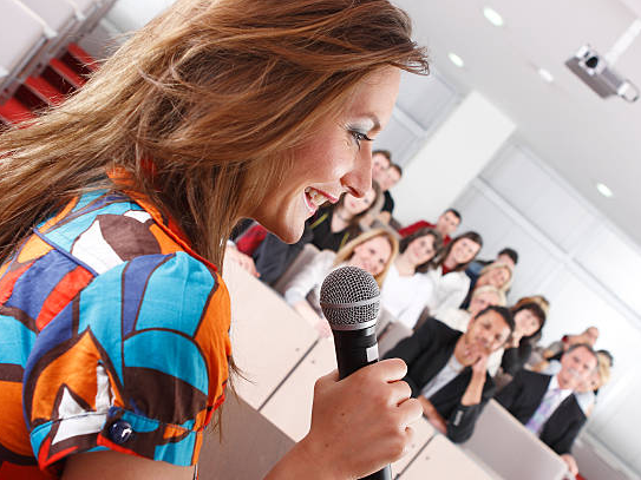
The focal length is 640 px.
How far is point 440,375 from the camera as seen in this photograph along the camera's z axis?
421 centimetres

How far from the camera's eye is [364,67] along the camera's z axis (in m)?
0.79

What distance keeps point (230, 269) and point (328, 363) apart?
71cm

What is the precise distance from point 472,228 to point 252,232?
7.12 meters

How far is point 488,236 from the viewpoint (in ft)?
34.7

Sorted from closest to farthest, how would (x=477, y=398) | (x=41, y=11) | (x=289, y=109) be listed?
(x=289, y=109), (x=477, y=398), (x=41, y=11)

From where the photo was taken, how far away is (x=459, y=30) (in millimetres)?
7485

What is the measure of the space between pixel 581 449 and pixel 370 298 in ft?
19.5

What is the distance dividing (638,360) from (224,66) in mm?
10228

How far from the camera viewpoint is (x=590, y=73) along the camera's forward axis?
4248 mm

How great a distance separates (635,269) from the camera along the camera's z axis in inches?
384

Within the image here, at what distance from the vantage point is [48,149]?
79cm

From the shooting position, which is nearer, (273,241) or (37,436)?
(37,436)

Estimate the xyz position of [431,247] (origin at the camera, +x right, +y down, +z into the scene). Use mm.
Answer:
(857, 55, 4943)

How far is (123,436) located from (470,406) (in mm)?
3814

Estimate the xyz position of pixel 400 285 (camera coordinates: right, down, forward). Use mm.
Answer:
(619, 354, 4937)

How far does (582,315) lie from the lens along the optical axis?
9.92 metres

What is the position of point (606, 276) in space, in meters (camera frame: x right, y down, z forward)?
(4.43, 0.57, 9.86)

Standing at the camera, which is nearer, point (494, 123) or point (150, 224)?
point (150, 224)

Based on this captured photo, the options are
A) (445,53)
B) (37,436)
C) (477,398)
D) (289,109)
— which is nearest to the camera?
(37,436)

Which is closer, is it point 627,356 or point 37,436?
point 37,436

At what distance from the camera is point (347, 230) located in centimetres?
481

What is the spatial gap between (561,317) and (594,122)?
15.7 ft
